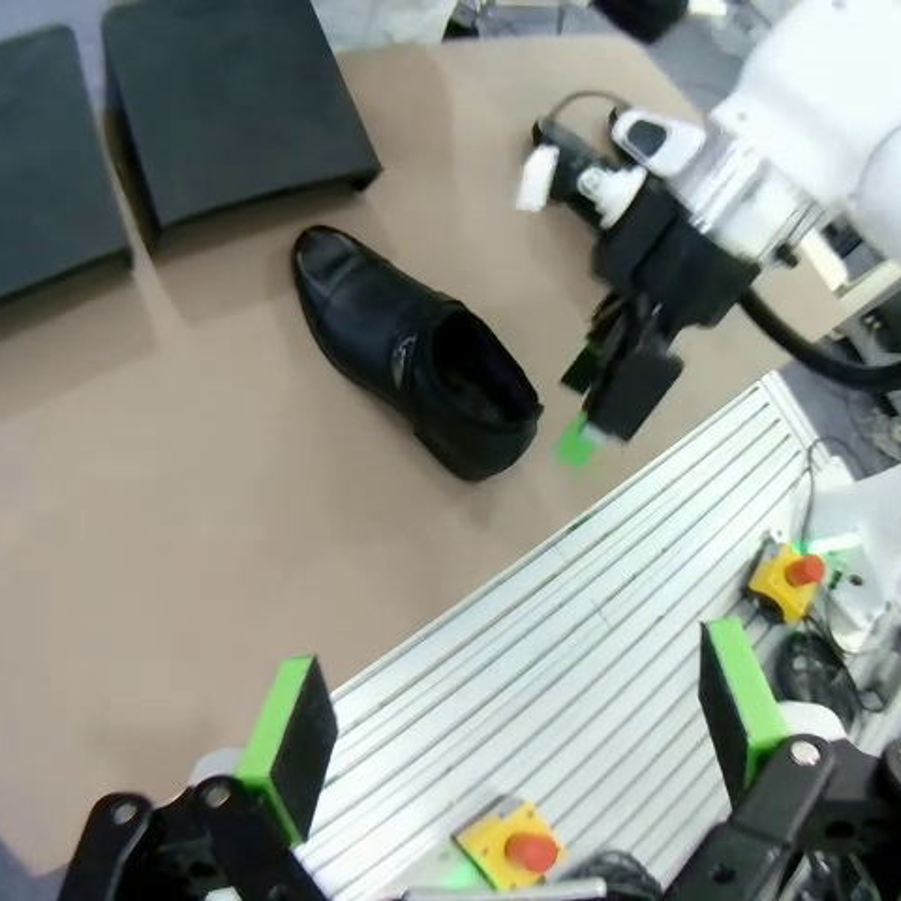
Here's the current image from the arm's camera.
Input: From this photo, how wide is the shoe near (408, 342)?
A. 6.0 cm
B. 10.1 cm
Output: B
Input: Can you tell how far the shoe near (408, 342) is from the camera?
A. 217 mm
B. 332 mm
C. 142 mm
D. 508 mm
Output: D
